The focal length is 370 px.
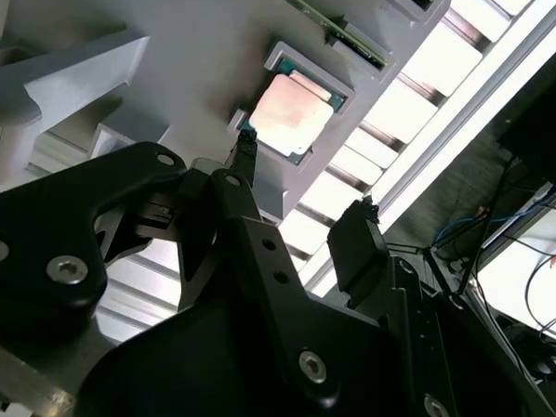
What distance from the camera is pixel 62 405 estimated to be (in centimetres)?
5.5

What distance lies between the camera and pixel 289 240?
30.8 cm

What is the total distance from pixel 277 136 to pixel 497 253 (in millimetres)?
1238

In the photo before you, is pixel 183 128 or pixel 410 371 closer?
pixel 410 371

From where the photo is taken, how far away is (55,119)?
156 mm

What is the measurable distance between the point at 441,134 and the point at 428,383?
0.737 ft

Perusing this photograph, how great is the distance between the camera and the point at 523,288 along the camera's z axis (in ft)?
4.292

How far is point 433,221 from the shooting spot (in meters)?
1.324

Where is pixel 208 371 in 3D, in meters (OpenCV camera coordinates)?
(-0.012, 0.027, 0.061)

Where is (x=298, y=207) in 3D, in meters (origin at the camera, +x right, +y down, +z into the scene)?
(0.016, -0.001, 0.294)

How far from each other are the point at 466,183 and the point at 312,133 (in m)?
1.171

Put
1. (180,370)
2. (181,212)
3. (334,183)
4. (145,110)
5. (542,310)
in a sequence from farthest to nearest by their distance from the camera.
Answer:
(542,310), (334,183), (145,110), (181,212), (180,370)

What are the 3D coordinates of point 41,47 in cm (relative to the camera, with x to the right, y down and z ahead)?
(-14.7, -10.0, 22.5)

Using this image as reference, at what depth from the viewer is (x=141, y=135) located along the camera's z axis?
0.738ft

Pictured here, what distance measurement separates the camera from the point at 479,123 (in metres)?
0.256

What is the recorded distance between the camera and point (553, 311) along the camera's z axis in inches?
54.15

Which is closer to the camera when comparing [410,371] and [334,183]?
[410,371]

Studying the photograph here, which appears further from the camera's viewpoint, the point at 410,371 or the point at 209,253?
the point at 209,253

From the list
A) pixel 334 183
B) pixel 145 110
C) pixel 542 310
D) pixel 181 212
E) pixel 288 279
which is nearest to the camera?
pixel 288 279

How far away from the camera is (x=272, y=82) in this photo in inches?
8.65

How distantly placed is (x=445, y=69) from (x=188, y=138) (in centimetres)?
17.5

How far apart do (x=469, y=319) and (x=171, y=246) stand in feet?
0.834

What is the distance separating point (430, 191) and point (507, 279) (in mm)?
412
